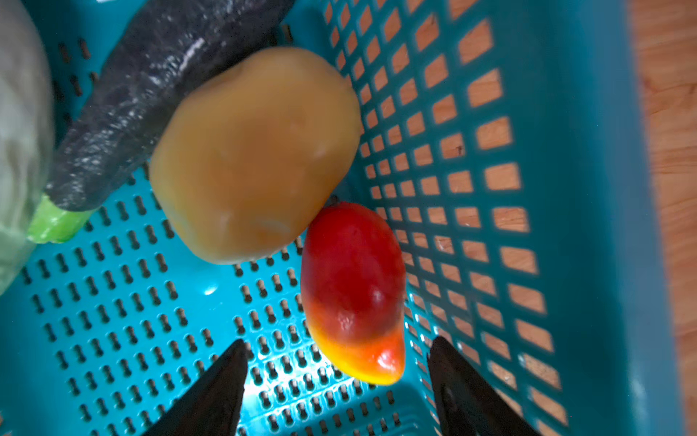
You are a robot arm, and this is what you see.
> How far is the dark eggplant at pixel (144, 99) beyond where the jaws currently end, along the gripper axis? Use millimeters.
50
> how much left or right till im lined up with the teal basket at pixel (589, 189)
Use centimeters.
5.0 right
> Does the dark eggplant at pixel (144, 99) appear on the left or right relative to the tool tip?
left
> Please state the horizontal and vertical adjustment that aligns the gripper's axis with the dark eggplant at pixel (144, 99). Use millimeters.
80 left, 80 up
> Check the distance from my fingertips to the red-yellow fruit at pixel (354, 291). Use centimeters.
2.1
